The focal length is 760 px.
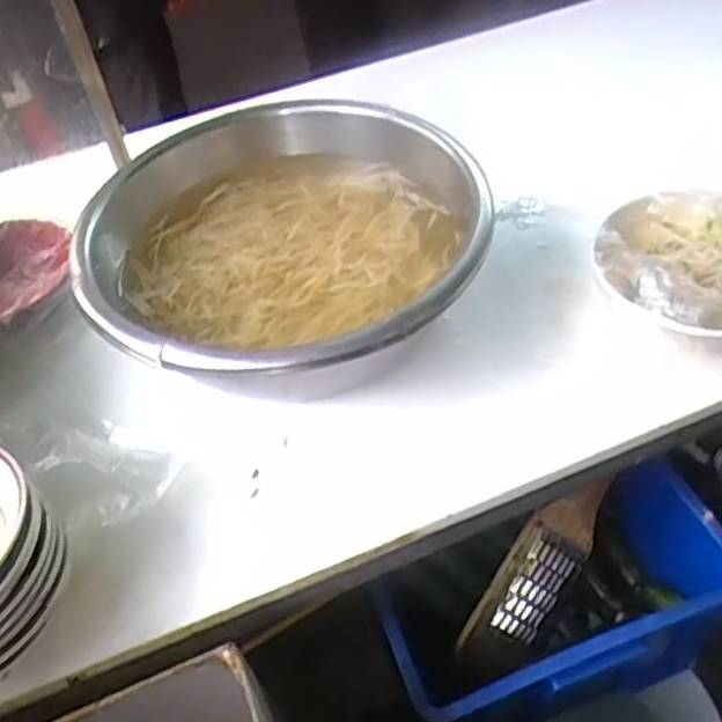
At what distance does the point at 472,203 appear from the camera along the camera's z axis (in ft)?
2.372

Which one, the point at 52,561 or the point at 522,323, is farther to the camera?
the point at 522,323

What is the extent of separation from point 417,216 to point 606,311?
216 millimetres

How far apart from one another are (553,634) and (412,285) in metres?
0.420

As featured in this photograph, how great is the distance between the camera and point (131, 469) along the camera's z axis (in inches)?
24.99

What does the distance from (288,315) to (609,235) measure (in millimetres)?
309

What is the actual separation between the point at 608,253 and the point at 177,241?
43.5cm

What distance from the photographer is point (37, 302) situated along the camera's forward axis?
765 mm

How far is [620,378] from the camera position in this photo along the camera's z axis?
2.315ft

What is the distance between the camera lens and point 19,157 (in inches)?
89.05

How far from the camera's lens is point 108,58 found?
1633 millimetres

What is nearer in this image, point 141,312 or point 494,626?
point 141,312

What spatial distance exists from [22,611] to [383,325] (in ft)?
1.116

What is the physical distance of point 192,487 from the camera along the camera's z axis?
651mm

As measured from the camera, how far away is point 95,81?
2.715 feet

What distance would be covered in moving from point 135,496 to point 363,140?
43.0 centimetres

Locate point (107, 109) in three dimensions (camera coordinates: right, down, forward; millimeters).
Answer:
(-285, -282, 848)

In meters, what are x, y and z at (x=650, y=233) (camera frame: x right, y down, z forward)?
(0.285, -0.126, 0.743)

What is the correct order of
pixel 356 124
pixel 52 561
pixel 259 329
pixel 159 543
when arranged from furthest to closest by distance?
pixel 356 124
pixel 259 329
pixel 159 543
pixel 52 561

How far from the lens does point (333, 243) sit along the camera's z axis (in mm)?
772

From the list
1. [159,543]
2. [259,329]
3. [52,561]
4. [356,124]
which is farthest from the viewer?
[356,124]

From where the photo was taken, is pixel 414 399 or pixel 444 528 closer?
pixel 444 528

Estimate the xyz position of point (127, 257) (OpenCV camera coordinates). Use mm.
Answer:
(-236, -105, 767)
